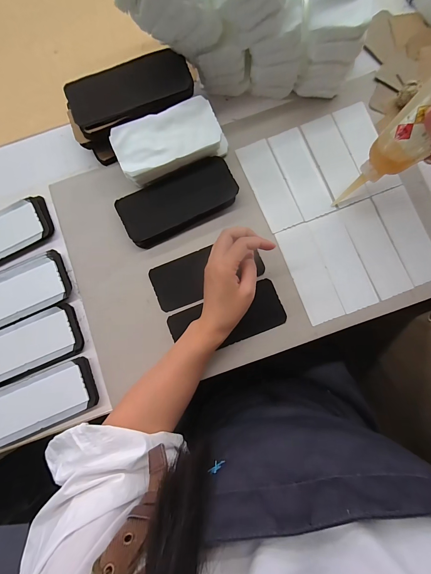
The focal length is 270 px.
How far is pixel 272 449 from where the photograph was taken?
9.88 inches

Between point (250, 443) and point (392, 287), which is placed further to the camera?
point (392, 287)

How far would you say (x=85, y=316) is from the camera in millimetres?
404

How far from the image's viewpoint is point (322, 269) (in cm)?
40.1

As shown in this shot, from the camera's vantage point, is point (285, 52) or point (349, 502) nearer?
point (349, 502)

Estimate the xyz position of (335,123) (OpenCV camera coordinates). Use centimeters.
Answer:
(18.8, -25.6, 42.2)

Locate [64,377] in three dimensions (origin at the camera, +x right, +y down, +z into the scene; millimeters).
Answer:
(-211, 126, 376)

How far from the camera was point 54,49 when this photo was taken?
44.1 cm

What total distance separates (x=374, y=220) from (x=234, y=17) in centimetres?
32.4

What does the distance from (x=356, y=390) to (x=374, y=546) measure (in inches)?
14.95

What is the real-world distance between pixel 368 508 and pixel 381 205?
384 mm

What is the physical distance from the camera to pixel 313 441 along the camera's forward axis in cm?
24.7

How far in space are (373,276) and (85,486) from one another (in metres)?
0.442

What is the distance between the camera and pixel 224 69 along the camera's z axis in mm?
397

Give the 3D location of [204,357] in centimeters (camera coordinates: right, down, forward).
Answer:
(-1.4, 9.2, 35.1)

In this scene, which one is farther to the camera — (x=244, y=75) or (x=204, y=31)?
(x=244, y=75)

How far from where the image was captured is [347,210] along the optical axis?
0.407 m

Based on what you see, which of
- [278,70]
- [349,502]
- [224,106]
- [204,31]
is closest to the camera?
[349,502]

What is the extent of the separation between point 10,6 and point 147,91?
0.798 ft

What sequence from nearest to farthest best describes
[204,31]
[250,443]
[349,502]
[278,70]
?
[349,502] → [250,443] → [204,31] → [278,70]

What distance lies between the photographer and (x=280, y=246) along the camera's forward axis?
408 mm

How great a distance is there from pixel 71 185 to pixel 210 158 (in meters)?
0.225

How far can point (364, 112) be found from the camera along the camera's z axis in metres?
0.418
